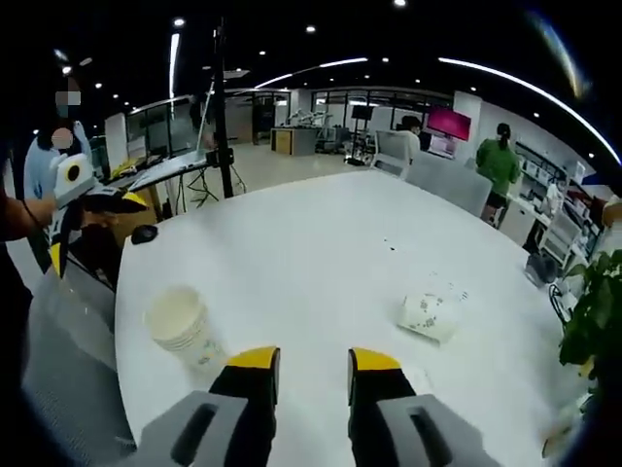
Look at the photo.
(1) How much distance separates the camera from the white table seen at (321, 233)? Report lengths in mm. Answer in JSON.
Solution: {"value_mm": 484}
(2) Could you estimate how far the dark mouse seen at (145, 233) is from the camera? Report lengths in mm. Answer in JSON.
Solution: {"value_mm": 433}
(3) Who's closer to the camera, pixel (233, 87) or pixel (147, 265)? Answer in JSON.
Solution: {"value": "pixel (147, 265)"}
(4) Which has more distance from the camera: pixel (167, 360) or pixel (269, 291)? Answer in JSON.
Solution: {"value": "pixel (269, 291)"}
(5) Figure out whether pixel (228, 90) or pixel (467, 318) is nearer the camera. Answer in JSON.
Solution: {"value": "pixel (467, 318)"}
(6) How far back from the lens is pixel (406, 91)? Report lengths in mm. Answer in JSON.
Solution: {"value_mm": 3787}
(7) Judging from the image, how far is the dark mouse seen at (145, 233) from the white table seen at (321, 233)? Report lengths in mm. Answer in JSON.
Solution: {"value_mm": 493}
